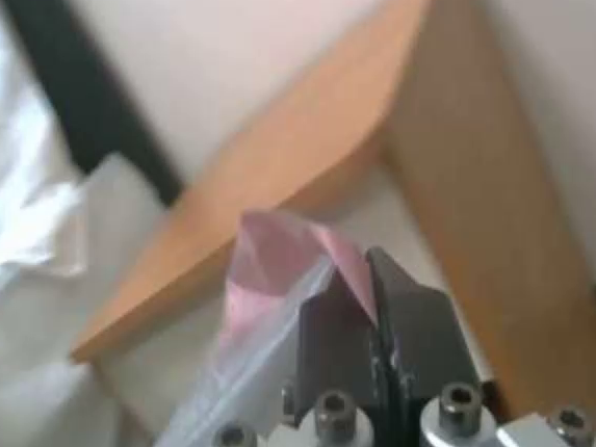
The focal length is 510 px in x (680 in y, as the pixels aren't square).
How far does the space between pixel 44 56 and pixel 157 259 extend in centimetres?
35.5

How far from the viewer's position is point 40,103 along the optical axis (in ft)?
2.218

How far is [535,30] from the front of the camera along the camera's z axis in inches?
21.53

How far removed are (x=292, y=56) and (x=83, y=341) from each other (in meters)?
0.360

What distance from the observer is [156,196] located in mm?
789

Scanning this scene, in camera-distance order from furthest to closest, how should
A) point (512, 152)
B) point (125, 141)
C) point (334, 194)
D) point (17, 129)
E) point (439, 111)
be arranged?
point (125, 141)
point (17, 129)
point (512, 152)
point (439, 111)
point (334, 194)

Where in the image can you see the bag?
(279, 257)

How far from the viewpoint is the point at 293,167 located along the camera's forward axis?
362mm

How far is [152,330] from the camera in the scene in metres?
0.455

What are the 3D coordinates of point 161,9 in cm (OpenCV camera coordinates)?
(-18.2, -21.4, 70.1)

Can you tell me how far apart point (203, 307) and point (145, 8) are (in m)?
0.418

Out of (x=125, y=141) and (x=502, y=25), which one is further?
(x=125, y=141)

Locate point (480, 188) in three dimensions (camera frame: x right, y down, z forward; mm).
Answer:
(143, -20, 392)

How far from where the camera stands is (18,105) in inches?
26.36

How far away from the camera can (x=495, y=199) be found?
414 millimetres

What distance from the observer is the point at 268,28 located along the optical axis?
659 mm

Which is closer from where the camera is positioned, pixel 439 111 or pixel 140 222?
pixel 439 111

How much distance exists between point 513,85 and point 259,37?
31.5cm
